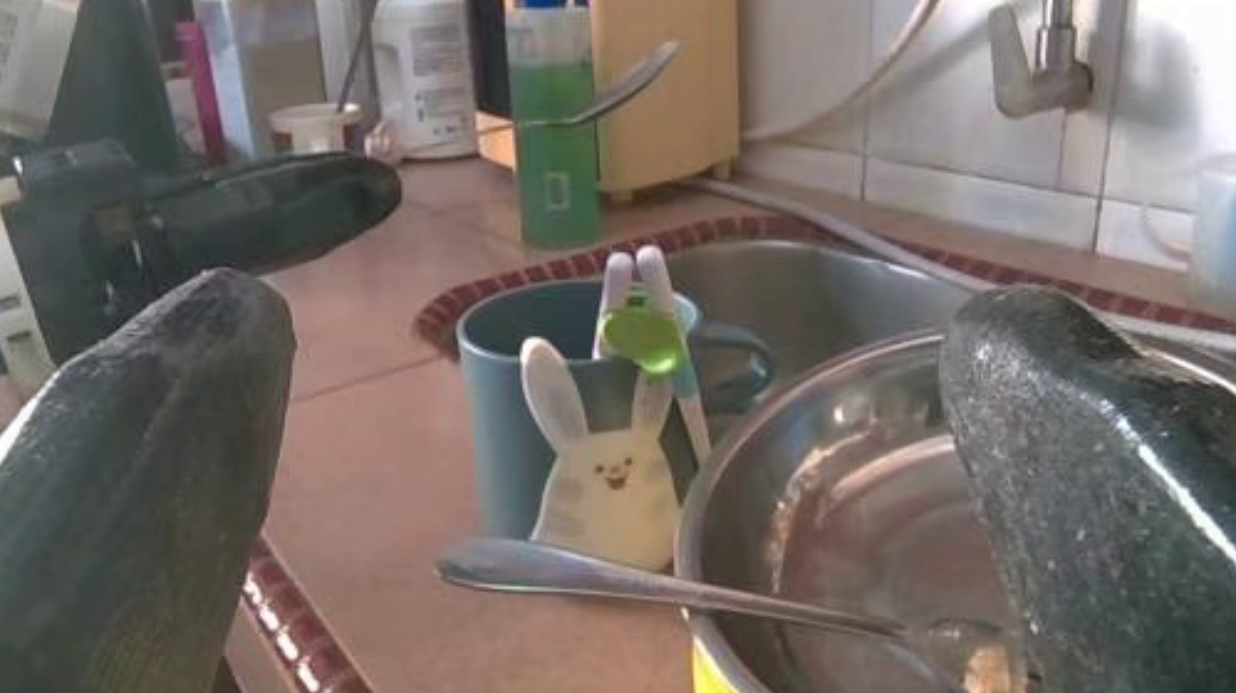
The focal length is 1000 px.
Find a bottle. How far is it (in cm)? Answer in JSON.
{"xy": [548, 33], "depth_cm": 70.1}
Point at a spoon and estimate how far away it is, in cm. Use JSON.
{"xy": [984, 664], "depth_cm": 22.1}
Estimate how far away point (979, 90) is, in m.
0.71
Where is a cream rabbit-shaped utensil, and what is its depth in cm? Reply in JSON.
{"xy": [610, 503], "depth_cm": 32.6}
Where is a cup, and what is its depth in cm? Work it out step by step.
Position in the image: (308, 129)
Opposite edges: (274, 132), (357, 124)
Apparent span = √((357 − 274)² + (132 − 124)²) = 83 px
True span ≈ 7.0 cm
Depth = focal length × true span ÷ apparent span = 1000 × 7.0 ÷ 83 = 84.3 cm
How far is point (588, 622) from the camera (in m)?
0.34
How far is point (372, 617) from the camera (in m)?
0.35
